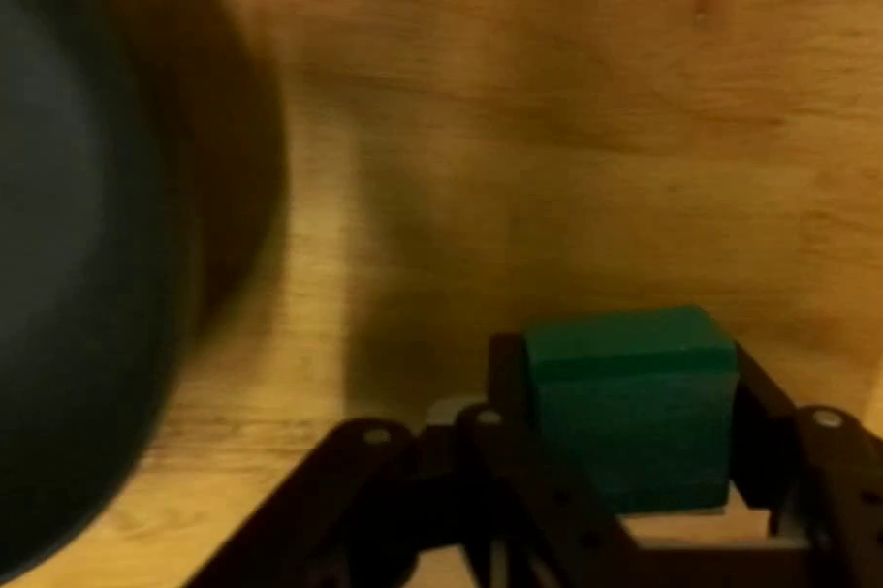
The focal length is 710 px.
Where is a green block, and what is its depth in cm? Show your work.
Position in the image: (635, 417)
Endpoints: (624, 312), (637, 514)
Size in pixels = √((637 − 624)² + (514 − 312)²) = 202 px
Actual size ≈ 4.4 cm
Distance from the camera = focal length × actual size / size in pixels = 710 × 4.4 / 202 = 15.5 cm
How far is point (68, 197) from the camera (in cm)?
17.0
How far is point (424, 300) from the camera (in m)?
0.184
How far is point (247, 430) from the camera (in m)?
0.198
